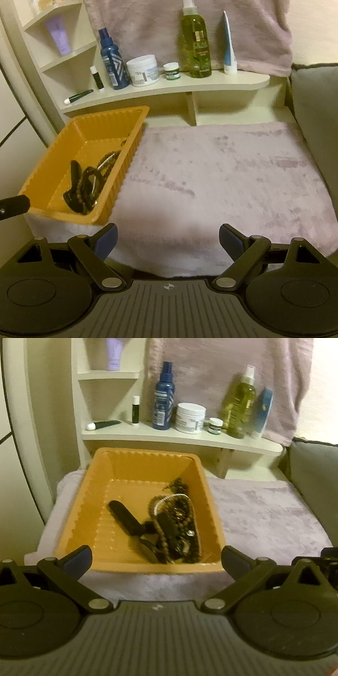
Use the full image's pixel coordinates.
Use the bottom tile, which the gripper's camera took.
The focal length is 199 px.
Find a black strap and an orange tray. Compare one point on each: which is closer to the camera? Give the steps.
Black strap: at (125, 517), depth ≈ 32.1 cm
Orange tray: at (77, 506), depth ≈ 26.6 cm
Comparison: 26.6 < 32.1
Answer: orange tray
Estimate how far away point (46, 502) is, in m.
0.569
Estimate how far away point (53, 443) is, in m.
0.478
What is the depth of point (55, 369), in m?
0.345
